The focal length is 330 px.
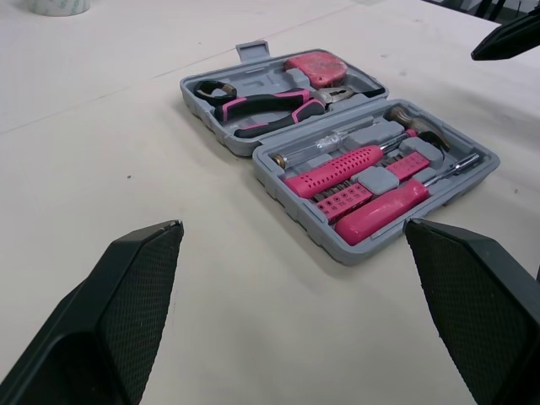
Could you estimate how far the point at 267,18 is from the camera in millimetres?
543

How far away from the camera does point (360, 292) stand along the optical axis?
0.691 feet

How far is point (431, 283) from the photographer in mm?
87

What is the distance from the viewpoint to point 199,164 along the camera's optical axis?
0.912 ft

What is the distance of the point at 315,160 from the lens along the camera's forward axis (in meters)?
0.27

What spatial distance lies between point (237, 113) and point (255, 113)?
20 mm

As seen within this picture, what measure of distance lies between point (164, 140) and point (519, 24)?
34.7 cm

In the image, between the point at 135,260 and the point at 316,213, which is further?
the point at 316,213

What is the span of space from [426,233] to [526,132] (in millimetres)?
387

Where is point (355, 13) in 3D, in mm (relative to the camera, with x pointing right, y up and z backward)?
(153, 350, -606)

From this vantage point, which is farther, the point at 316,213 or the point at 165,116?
the point at 165,116

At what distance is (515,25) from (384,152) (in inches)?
7.09

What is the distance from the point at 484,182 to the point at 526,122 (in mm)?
159

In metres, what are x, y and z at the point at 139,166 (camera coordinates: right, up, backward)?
(-0.108, 0.031, -0.271)

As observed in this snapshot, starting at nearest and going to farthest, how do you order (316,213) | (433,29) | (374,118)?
(316,213) < (374,118) < (433,29)

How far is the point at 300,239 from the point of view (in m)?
0.23

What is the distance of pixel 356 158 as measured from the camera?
273mm

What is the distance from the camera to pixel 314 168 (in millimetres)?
266

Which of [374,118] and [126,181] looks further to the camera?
[374,118]

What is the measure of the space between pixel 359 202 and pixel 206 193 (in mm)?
115

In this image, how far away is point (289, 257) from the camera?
22.3 centimetres

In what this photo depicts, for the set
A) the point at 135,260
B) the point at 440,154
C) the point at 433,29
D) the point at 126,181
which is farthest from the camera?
the point at 433,29

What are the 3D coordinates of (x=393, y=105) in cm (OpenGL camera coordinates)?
(12.7, 10.3, -34.6)
